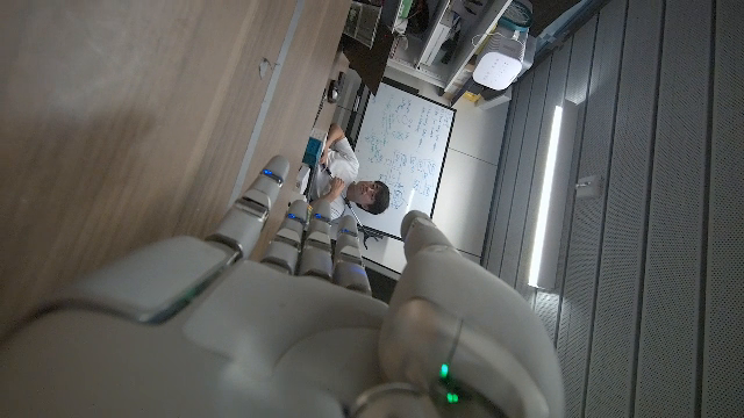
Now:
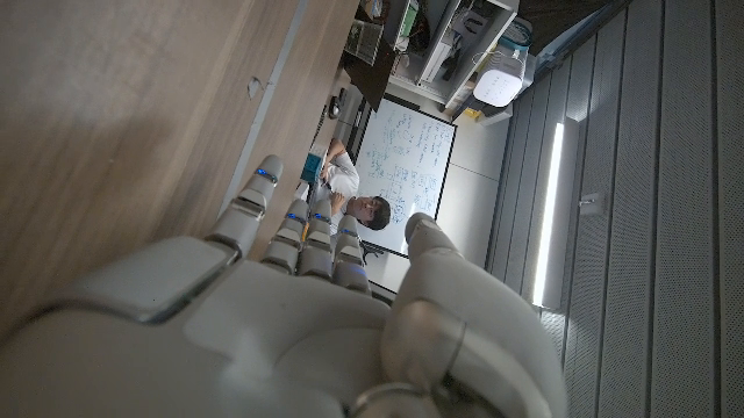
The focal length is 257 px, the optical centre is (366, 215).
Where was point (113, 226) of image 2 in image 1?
[159, 184]
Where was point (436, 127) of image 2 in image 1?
[435, 111]
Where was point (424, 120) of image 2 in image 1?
[423, 104]
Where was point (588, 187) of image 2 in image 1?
[585, 170]
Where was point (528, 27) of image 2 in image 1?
[529, 7]
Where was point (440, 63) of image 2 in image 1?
[439, 45]
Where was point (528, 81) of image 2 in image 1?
[528, 64]
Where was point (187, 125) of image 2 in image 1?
[212, 101]
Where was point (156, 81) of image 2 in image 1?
[191, 60]
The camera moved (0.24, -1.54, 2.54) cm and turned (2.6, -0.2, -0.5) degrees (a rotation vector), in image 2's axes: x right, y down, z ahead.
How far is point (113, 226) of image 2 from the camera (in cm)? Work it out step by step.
In image 1: (159, 184)
Lens distortion: small
Without the rotation = (159, 184) rotated by (-2.6, 0.2, 0.5) degrees = (162, 194)
Parallax in x = 162 - 113 = 49 px
Pixels from centre = 162 - 366 = -204 px
Depth = (focal length * move right - pixels from centre * move ahead) / parallax = (257 * 0.24 - (-204) * 2.54) / 49 = (61.68 - (-518.16)) / 49 = 579.84 / 49 = 11.8 cm
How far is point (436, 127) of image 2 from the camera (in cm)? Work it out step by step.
In image 1: (435, 111)
Lens distortion: small, but non-square pixels can throw off triangulation
Depth: about 225.8 cm
